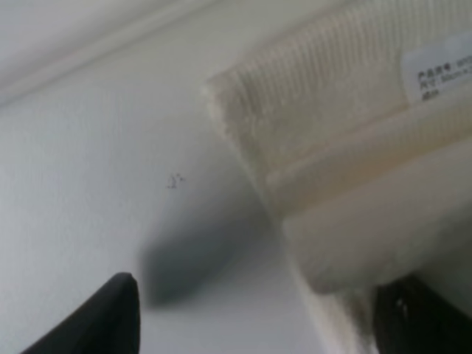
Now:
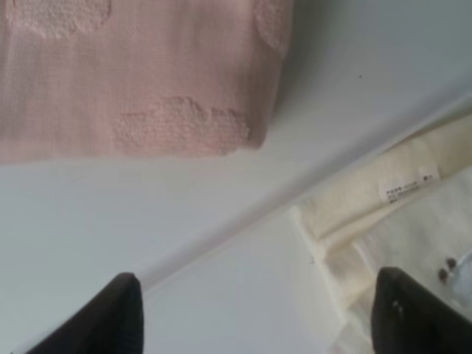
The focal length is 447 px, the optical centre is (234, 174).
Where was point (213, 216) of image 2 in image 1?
out of view
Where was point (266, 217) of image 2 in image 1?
[82, 72]
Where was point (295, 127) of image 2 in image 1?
out of view
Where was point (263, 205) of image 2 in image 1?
[75, 43]
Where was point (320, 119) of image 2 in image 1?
out of view
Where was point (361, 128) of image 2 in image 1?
out of view
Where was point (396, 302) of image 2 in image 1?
on the gripper
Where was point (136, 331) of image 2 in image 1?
on the gripper
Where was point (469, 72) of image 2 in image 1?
out of view
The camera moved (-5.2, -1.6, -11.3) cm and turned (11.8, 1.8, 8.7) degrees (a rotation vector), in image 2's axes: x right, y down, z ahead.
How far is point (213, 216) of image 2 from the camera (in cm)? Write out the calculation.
In image 1: out of view, so can't triangulate
Depth ≈ 20.9 cm
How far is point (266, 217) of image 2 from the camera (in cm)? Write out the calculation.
In image 1: (82, 72)
Lens distortion: small
Without the rotation = (82, 72) rotated by (-11.8, -1.8, -8.7) degrees = (63, 190)
Disparity in x = 63 − 266 = -203 px
Pixels from centre = 63 − 234 = -171 px
Depth = (focal length × move right − pixels from centre × move ahead) / disparity = (447 × (-5.2) − (-171) × (-11.3)) / (-203) = (-2324.4 − 1932.3) / (-203) = -4256.7 / (-203) = 21.0 cm
